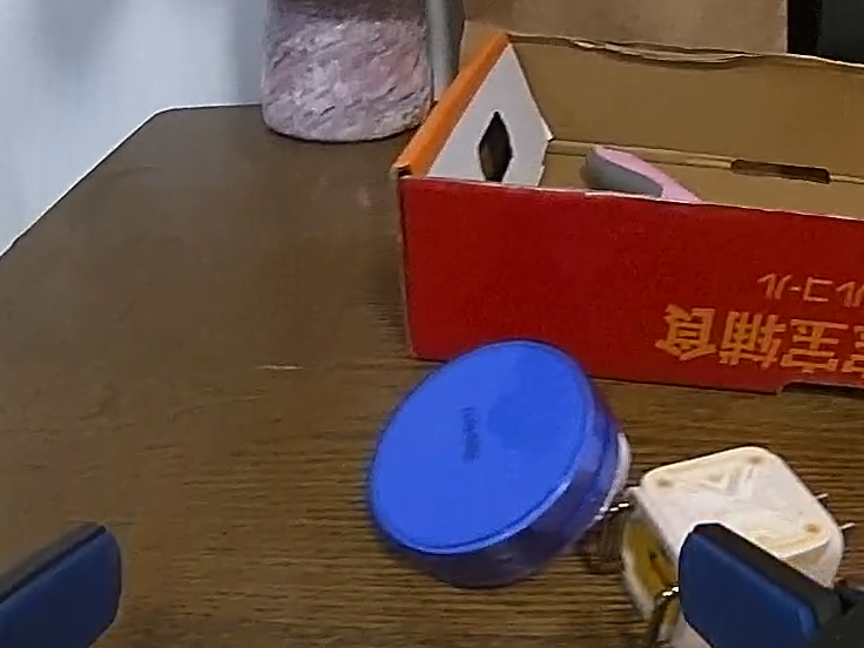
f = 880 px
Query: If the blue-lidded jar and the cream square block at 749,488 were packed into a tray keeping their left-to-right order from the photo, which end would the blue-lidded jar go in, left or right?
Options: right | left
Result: left
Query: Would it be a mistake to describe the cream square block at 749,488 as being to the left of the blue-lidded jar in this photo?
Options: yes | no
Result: yes
